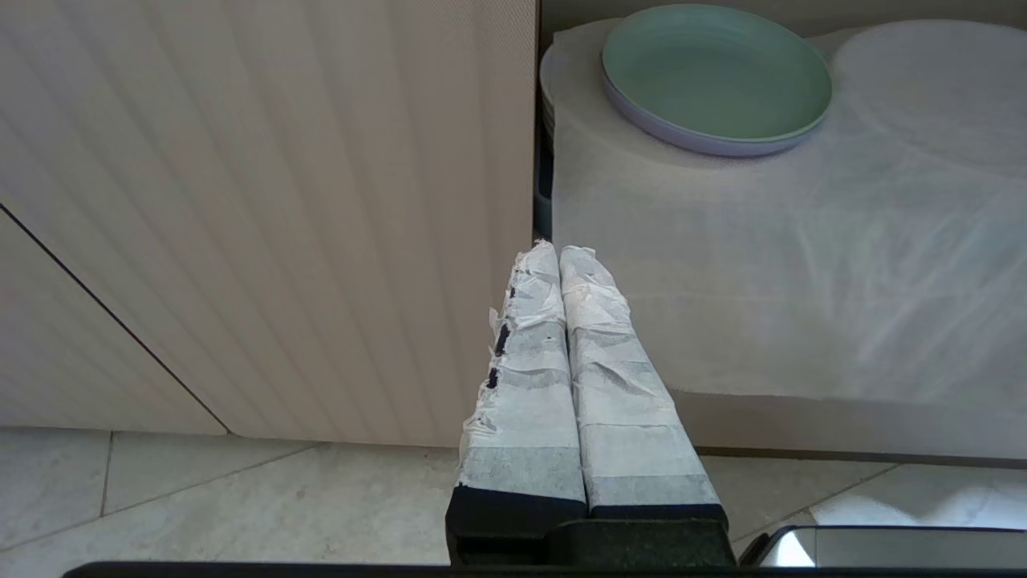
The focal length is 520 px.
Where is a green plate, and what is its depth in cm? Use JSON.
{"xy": [711, 67], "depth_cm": 48.0}
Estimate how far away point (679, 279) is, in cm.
42.6
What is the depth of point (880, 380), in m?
0.49
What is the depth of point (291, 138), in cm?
32.0
